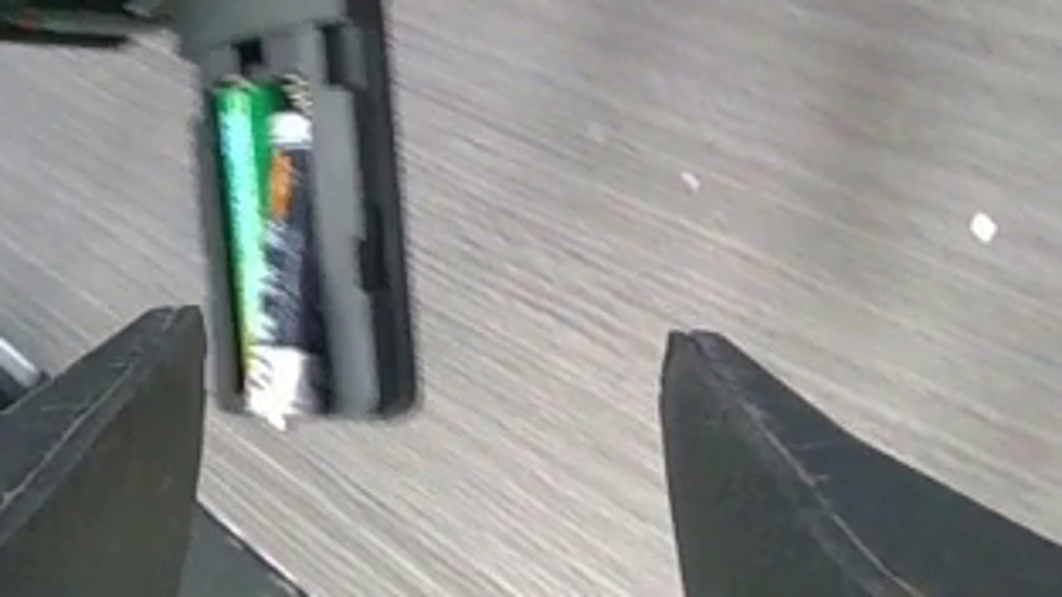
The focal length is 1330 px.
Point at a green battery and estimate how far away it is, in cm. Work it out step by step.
Position in the image: (249, 103)
Edge pixels: (247, 79), (247, 368)
Apparent size = 368 − 79 = 289 px
True size ≈ 4.2 cm
Distance = focal length × true size ÷ apparent size = 1330 × 4.2 ÷ 289 = 19.3 cm
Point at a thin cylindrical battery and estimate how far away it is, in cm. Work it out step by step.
Position in the image: (286, 374)
Edge pixels: (286, 89), (286, 425)
Apparent size = 425 − 89 = 336 px
True size ≈ 4.7 cm
Distance = focal length × true size ÷ apparent size = 1330 × 4.7 ÷ 336 = 18.6 cm
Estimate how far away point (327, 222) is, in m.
0.18
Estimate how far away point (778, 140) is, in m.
0.36
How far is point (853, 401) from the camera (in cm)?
33.3
